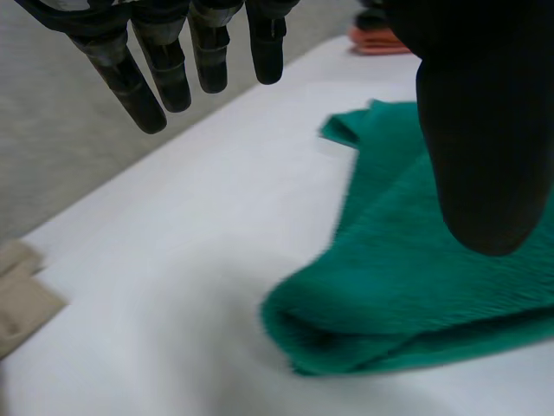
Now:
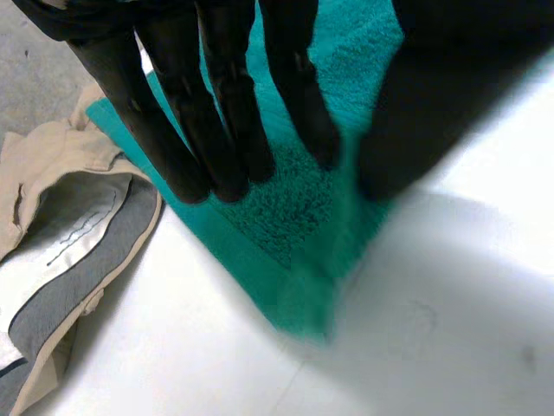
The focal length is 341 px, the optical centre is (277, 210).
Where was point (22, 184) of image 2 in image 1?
out of view
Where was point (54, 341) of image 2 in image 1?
out of view
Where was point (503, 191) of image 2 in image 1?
out of view
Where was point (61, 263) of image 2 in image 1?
out of view
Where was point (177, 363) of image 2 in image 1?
out of view
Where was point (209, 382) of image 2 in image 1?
out of view
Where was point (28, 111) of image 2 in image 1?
out of view
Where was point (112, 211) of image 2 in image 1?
out of view
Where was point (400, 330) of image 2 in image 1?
out of view
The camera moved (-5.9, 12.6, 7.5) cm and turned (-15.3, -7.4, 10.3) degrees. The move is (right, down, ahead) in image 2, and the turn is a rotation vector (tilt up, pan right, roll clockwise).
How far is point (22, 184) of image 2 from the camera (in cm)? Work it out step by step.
Same point in image 1: out of view, so can't triangulate
Estimated depth ≈ 23.9 cm
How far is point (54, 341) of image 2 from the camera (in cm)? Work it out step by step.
Same point in image 1: out of view, so can't triangulate
Estimated depth ≈ 15.8 cm
